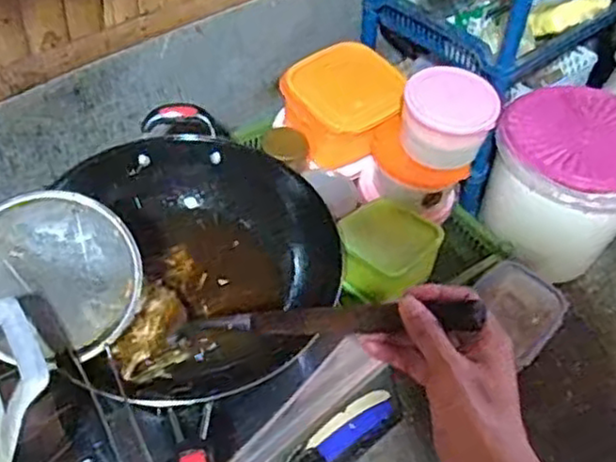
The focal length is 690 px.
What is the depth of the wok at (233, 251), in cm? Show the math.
Edges: (155, 108), (257, 384)
True span ≈ 31.4 cm
Span in pixels = √((257 - 155)² + (384 - 108)²) = 294 px
Depth = focal length × true span / span in pixels = 690 × 31.4 / 294 = 73.7 cm
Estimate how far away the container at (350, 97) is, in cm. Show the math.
Edges: (286, 126), (383, 56)
True span ≈ 16.5 cm
Span in pixels = √((383 - 286)² + (126 - 56)²) = 120 px
Depth = focal length × true span / span in pixels = 690 × 16.5 / 120 = 94.9 cm
